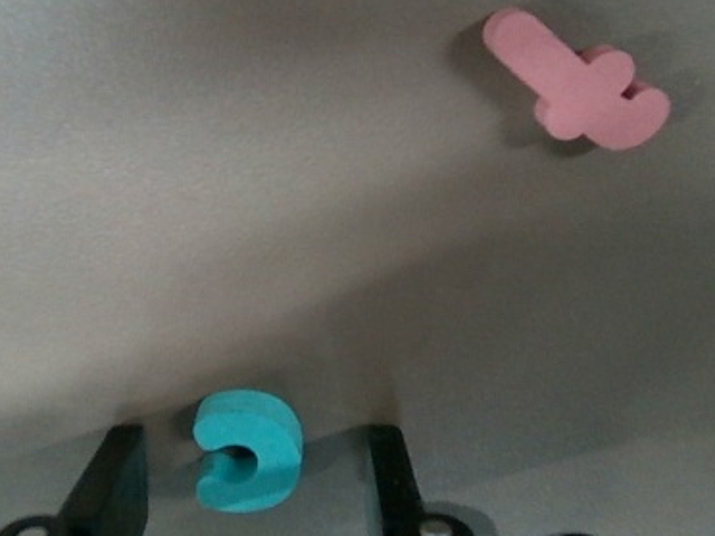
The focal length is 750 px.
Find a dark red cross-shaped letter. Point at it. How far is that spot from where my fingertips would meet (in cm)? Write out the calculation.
Where the fingertips would meet: pixel (255, 466), depth ≈ 16.4 cm
Dark red cross-shaped letter: pixel (581, 79), depth ≈ 12.3 cm
Ahead = object depth - fingertip depth = 12.3 - 16.4 = -4.1 cm
Right of the fingertips ≈ 5.7 cm
Down from the fingertips ≈ -8.0 cm
Total distance = sqrt(ahead^2 + right^2 + down^2) = sqrt((-4.1)^2 + 5.7^2 + (-8.0)^2) = 10.6 cm
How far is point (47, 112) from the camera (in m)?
0.131
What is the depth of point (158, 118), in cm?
13.2
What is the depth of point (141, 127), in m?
0.132
